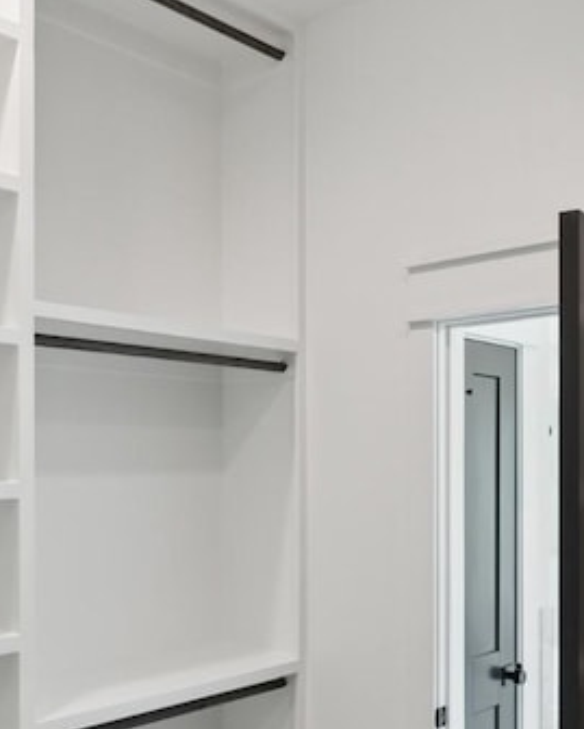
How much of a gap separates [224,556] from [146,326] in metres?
0.96

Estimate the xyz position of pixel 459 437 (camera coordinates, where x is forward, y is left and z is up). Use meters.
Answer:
(2.70, -0.50, -0.22)

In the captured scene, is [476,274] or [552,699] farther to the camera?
[552,699]

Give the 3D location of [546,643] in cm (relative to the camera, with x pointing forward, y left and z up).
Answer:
(338, -98, -107)

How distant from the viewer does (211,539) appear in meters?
3.16

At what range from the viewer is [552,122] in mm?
2407

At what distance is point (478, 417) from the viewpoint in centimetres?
306

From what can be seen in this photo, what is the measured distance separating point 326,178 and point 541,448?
133cm

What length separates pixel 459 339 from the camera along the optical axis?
270cm

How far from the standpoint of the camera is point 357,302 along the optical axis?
284 cm

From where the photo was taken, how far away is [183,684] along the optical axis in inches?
102

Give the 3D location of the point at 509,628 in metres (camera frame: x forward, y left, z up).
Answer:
(3.10, -0.76, -0.92)

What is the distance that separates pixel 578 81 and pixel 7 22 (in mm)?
1364

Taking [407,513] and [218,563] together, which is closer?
[407,513]

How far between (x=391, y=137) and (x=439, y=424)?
33.4 inches

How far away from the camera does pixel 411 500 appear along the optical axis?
264 centimetres

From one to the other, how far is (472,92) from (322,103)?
57 centimetres

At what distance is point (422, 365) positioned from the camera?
2.65 m

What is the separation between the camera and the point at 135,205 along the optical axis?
121 inches

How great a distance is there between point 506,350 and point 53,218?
1552 mm

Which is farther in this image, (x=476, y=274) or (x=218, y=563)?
(x=218, y=563)
